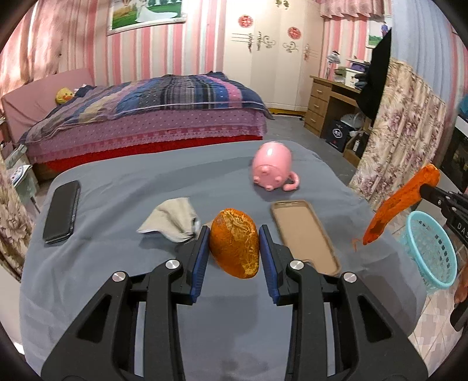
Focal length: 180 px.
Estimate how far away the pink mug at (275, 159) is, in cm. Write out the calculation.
True size: about 8.9 cm
Edge pixels: (275, 141), (275, 188)
Size in pixels = 188 - 141 = 47 px
Depth = focal length * true size / size in pixels = 180 * 8.9 / 47 = 34.1 cm
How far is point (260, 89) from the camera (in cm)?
235.0
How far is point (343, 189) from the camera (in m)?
0.357
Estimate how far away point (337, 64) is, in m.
1.784
